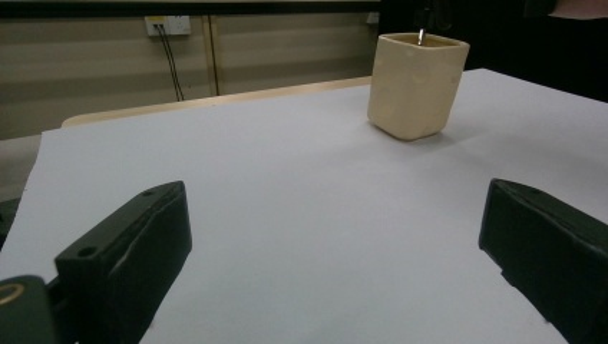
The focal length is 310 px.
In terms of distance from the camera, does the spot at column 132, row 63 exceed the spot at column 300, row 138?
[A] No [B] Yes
B
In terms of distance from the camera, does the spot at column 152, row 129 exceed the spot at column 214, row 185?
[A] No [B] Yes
B
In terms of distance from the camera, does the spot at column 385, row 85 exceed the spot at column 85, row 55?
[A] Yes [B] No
B
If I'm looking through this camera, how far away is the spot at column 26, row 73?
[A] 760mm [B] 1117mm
B
